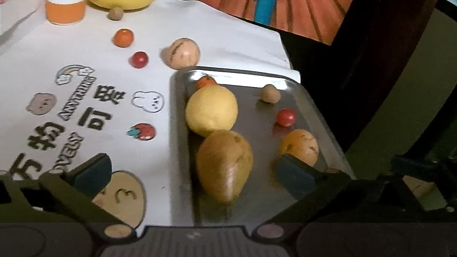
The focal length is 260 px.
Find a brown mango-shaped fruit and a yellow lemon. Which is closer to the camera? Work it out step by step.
Brown mango-shaped fruit: pixel (223, 165), depth ≈ 21.0 cm
Yellow lemon: pixel (211, 109), depth ≈ 26.5 cm
Depths: 21.0 < 26.5
Closer: brown mango-shaped fruit
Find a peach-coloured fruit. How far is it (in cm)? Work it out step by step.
Pixel: (180, 52)
Opposite edges: (167, 56), (199, 49)
Size in the image = √((199 − 167)² + (56 − 49)²) = 33 px
Physical size ≈ 4.9 cm
Distance from the camera = focal length × physical size / size in the image = 260 × 4.9 / 33 = 38.6 cm
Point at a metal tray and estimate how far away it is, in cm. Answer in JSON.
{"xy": [303, 91], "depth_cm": 38.3}
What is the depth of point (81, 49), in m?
0.38
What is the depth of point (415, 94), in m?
0.57
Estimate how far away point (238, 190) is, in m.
0.21
